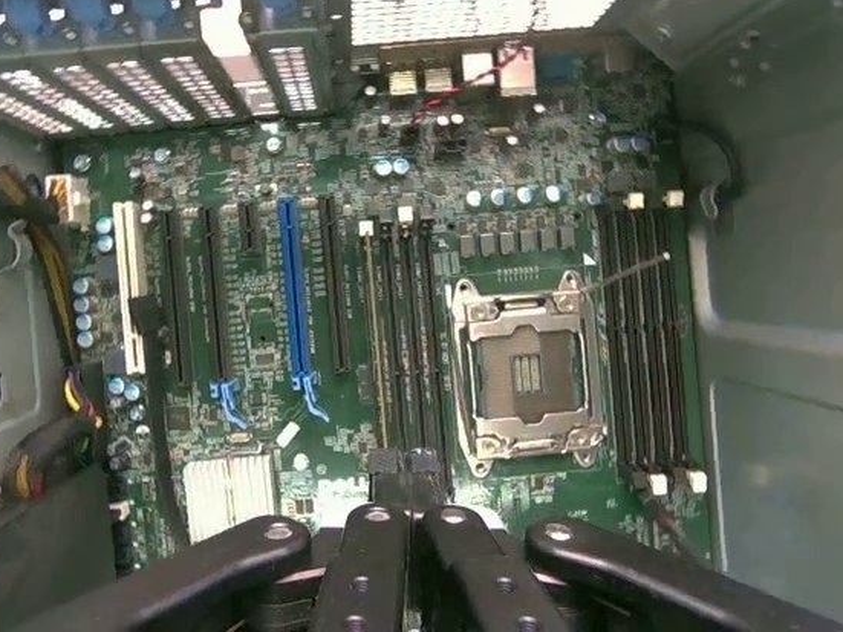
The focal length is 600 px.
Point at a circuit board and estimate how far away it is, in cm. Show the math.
Position in the image: (507, 181)
Edge pixels: (88, 352), (687, 292)
Size in the image = √((687 − 88)² + (352 − 292)²) = 602 px
True size ≈ 31.3 cm
Depth = focal length × true size ÷ size in the image = 600 × 31.3 ÷ 602 = 31.2 cm
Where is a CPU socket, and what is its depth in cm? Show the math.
Position in the image: (527, 368)
Edge pixels: (519, 293), (533, 455)
Size in the image = √((533 − 519)² + (455 − 293)²) = 163 px
True size ≈ 8.3 cm
Depth = focal length × true size ÷ size in the image = 600 × 8.3 ÷ 163 = 30.6 cm
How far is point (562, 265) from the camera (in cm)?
31.4
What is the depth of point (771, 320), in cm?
26.1
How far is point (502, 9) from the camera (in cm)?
25.1
